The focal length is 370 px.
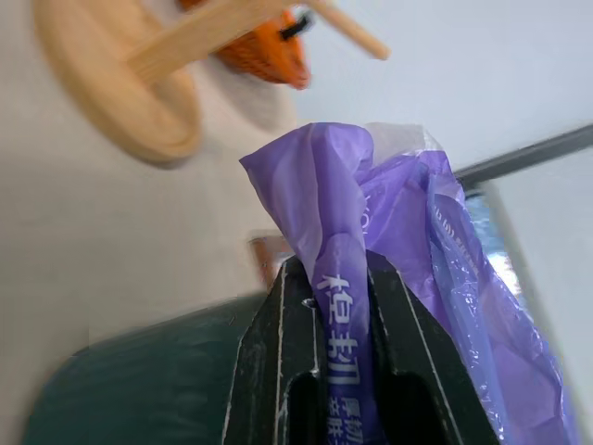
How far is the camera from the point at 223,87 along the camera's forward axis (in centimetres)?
35.9

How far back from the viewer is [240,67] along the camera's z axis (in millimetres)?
388

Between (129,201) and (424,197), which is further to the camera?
(129,201)

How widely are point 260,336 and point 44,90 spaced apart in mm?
177

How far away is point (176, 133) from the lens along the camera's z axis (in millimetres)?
234

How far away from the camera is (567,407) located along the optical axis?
0.357 ft

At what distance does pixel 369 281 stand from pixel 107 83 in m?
0.185

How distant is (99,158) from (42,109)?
0.108 feet

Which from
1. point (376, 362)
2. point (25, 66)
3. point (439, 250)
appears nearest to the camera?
point (376, 362)

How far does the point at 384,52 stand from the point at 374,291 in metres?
0.173

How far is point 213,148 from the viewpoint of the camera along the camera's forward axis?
11.63 inches

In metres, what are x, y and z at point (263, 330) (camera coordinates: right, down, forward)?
(-0.005, 0.020, 0.066)

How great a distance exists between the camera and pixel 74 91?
0.186 metres

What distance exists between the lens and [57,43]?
0.183 meters

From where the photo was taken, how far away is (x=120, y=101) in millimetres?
197

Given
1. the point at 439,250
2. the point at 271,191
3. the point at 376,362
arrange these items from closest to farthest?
the point at 376,362 < the point at 271,191 < the point at 439,250

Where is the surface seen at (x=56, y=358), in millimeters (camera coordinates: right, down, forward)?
(-86, 50, 132)

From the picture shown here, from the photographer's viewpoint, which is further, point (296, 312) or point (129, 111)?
point (129, 111)

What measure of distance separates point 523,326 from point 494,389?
0.077ft

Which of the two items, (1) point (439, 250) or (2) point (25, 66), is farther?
(2) point (25, 66)

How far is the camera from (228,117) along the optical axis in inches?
13.45

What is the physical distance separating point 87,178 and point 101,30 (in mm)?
89

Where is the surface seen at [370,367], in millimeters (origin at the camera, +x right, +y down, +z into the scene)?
(14, 26, 64)
